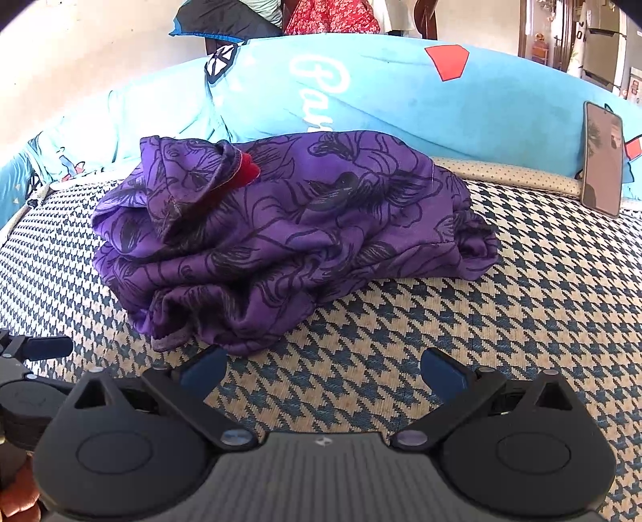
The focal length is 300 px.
Say how much deeper point (417, 131) sits than point (495, 252). Measure in millimetres. A rough figure will do. -> 122 millimetres
what is distance of point (412, 245) to the camera
Measure in millimetres. A rough figure will do. -> 202 millimetres
depth from camera for point (219, 232)
Measure in millimetres. A rough figure will do. -> 197 millimetres
